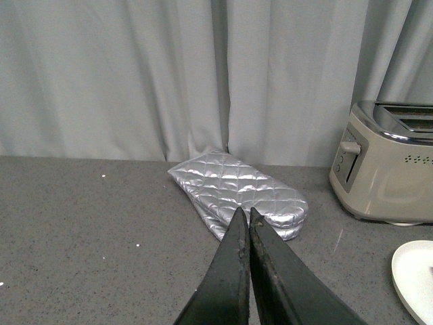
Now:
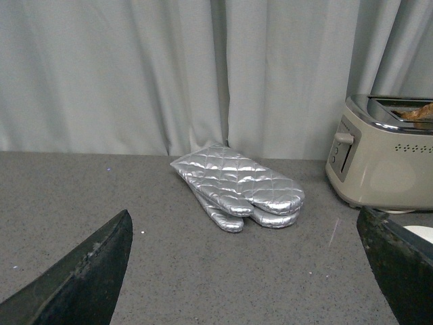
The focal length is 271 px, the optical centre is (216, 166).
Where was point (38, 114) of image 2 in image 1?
[30, 118]
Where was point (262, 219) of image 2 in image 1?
hidden
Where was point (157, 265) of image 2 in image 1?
[153, 282]
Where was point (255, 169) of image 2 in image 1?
[256, 178]
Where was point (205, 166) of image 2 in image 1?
[204, 173]
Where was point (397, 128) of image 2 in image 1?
[407, 138]
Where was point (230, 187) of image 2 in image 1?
[230, 197]
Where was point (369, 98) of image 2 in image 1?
[376, 105]
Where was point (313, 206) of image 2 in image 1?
[317, 217]
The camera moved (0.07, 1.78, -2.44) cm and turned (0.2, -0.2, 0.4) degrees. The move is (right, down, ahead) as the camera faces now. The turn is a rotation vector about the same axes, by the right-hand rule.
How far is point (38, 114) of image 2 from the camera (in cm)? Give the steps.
Same point in image 1: (30, 118)
Lens distortion: small
With the camera's turn undone = (30, 118) rotated by (-0.2, 0.2, -0.4) degrees = (31, 120)
Shift in x = 31 - 38 = -7 px, too small to triangulate
Estimated depth ≈ 63.4 cm
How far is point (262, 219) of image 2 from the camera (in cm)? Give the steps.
Same point in image 1: hidden, so can't triangulate
Estimated depth ≈ 48.3 cm
